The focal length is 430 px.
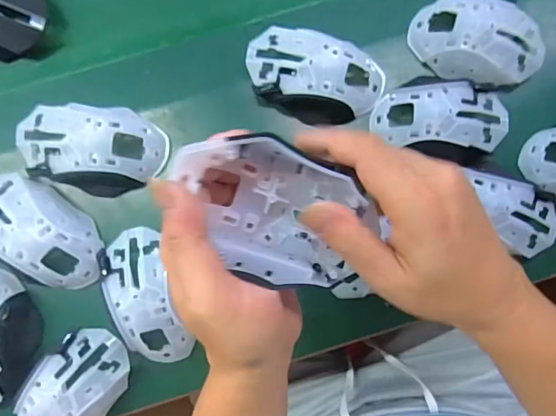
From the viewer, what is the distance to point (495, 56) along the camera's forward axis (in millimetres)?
359

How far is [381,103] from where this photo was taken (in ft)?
1.272

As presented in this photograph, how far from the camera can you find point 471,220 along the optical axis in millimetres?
224

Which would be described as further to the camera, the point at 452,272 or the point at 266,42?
the point at 266,42

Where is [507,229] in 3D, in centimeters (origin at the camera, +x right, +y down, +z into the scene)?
(19.8, 1.8, 34.2)

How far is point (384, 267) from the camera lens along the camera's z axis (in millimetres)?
230

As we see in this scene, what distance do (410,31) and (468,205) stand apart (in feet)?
0.756

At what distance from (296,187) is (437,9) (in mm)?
240

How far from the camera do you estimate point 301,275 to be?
244 millimetres

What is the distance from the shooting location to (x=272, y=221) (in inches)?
10.47

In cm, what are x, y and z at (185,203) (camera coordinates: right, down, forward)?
(-4.1, -0.1, 21.5)

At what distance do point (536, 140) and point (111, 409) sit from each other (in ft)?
1.479

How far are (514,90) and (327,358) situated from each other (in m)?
0.364

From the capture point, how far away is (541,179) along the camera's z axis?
35.8 cm

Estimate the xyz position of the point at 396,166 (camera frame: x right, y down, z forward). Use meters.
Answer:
(0.063, -0.021, 0.220)

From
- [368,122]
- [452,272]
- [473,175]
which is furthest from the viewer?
[368,122]

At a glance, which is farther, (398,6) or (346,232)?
(398,6)

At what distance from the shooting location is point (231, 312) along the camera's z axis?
22.0 cm

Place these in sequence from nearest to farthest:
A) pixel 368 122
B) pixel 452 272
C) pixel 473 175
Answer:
1. pixel 452 272
2. pixel 473 175
3. pixel 368 122

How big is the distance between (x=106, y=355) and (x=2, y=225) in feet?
0.433

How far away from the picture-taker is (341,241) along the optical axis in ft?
0.748

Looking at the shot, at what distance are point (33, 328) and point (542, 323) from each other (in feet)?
1.338

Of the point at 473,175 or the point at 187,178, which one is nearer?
the point at 187,178
